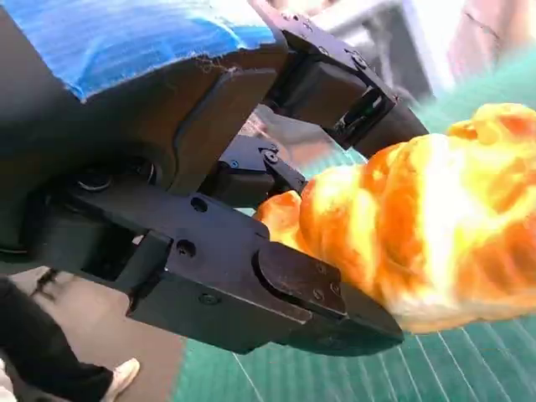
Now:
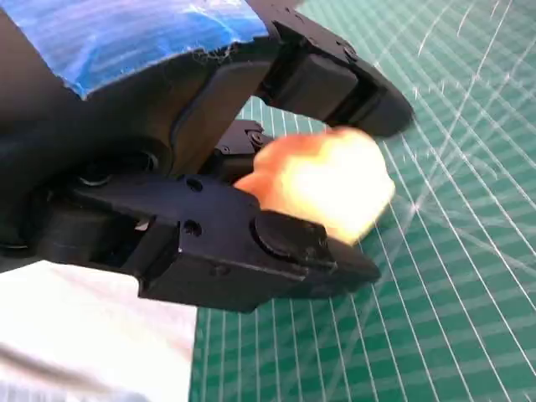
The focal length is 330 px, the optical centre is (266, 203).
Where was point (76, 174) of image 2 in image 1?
on the gripper
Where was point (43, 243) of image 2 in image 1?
on the gripper
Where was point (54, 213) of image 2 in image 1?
on the gripper
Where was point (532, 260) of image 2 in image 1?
out of view
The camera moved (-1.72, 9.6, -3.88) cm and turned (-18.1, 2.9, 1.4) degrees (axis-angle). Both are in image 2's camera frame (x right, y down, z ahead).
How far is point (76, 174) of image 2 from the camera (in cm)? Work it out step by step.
Same point in image 1: it moves with the camera, so can't triangulate
Estimated depth ~ 5.7 cm
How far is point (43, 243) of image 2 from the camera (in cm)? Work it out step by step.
Same point in image 1: it moves with the camera, so can't triangulate
Estimated depth ~ 5.8 cm
